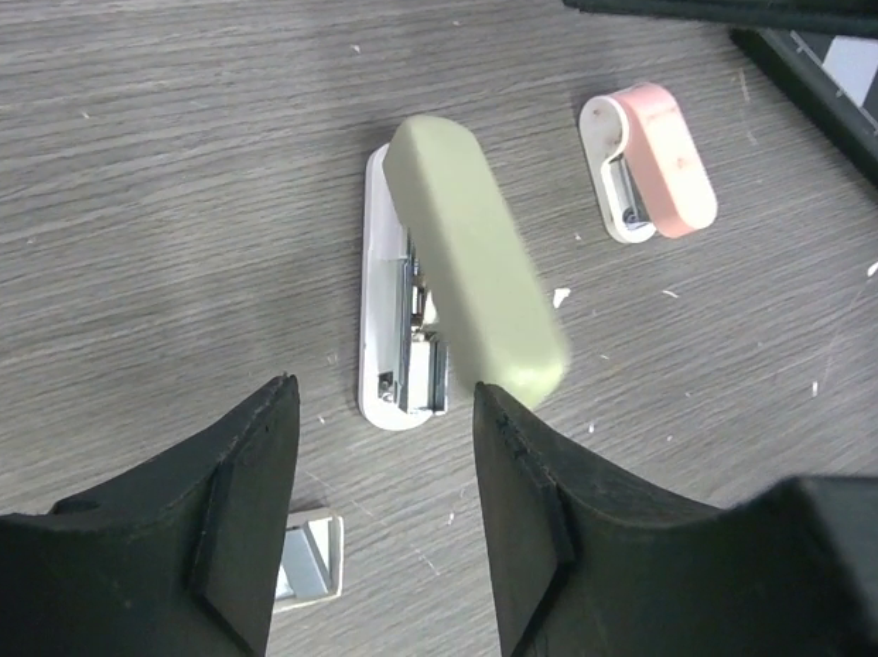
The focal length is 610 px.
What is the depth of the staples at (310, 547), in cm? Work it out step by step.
Real size ≈ 3.1 cm
Opposite edges: (308, 604), (312, 511)
Size in pixels = sqrt((312 - 308)^2 + (604 - 511)^2) = 93 px
Distance from the camera = focal length * real size / size in pixels = 610 * 3.1 / 93 = 20.3 cm
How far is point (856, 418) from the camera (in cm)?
35.4
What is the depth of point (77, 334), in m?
0.192
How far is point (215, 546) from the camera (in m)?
0.080
